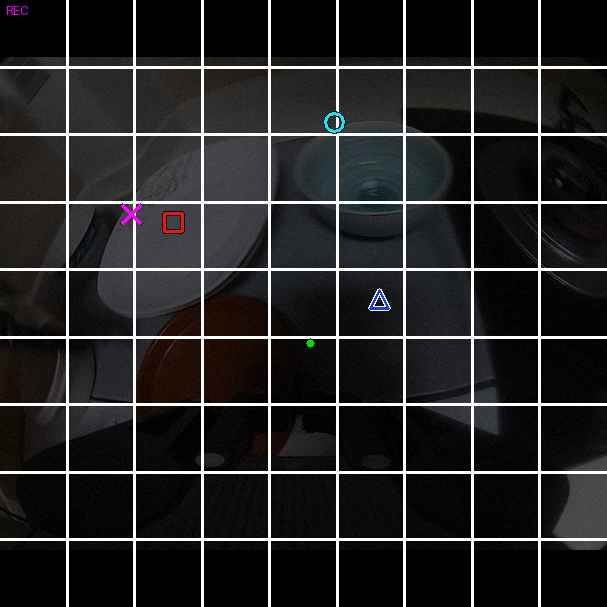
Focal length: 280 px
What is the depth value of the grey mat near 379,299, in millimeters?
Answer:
184 mm
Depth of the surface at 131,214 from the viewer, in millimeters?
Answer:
279 mm
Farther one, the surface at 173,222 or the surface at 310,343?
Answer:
The surface at 173,222
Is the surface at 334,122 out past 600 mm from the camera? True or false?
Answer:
False
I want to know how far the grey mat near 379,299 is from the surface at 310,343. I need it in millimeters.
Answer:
55 mm
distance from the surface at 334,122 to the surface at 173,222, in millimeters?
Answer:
215 mm
